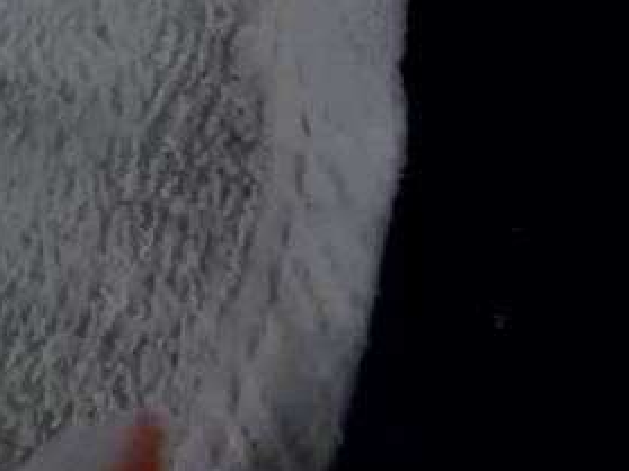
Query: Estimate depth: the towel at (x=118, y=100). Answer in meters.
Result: The towel at (x=118, y=100) sits about 0.140 meters away.
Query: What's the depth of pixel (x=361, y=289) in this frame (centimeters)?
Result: Maybe 12.4 centimeters.
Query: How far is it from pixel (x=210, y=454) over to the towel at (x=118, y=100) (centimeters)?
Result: Somewhere around 4.2 centimeters.
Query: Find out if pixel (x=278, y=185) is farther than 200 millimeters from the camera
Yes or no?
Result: no
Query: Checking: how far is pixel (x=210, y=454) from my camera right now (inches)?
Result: I'd say 4.9 inches.
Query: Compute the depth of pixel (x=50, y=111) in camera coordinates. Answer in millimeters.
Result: Around 143 millimeters.
